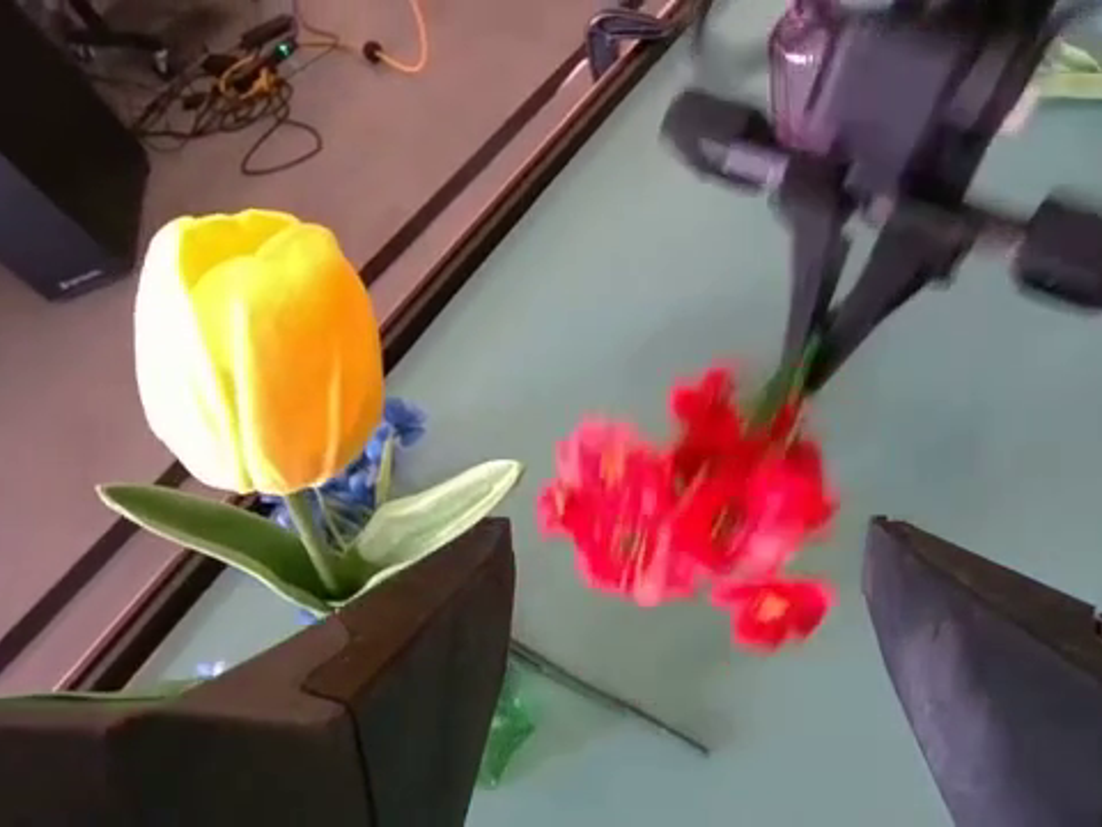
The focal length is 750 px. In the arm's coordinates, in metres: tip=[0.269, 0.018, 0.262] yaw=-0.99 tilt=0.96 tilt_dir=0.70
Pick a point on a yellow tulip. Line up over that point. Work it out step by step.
Yellow tulip: at (260, 377)
Where the gripper would land: (751, 804)
Offset right in the image ≈ -0.057 m
Offset up in the image ≈ 0.016 m
Image right, in the arm's axes = (cos(yaw), sin(yaw)) = (cos(-0.99), sin(-0.99)) = (0.549, -0.836)
Image up, in the arm's axes = (-sin(yaw), cos(yaw)) = (0.836, 0.549)
Move = offset right × image right + offset up × image up = -0.057 × (0.549, -0.836) + 0.016 × (0.836, 0.549) = (-0.018, 0.056) m
New position = tip + move = (0.269, 0.018) + (-0.018, 0.056) = (0.251, 0.074) m
Length of the move = √((-0.018)² + 0.056²) = 0.059 m
Already lined up (within 0.02 m)? 0.059 ≥ 0.02, so no
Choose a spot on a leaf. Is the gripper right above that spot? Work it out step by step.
Leaf: at (203, 524)
Where the gripper would land: (751, 804)
Offset right in the image ≈ -0.106 m
Offset up in the image ≈ 0.024 m
Image right, in the arm's axes = (cos(yaw), sin(yaw)) = (cos(-0.99), sin(-0.99)) = (0.549, -0.836)
Image up, in the arm's axes = (-sin(yaw), cos(yaw)) = (0.836, 0.549)
Move = offset right × image right + offset up × image up = -0.106 × (0.549, -0.836) + 0.024 × (0.836, 0.549) = (-0.038, 0.102) m
New position = tip + move = (0.269, 0.018) + (-0.038, 0.102) = (0.231, 0.120) m
Length of the move = √((-0.038)² + 0.102²) = 0.109 m
Lined up (within 0.02 m)? 0.109 ≥ 0.02, so no
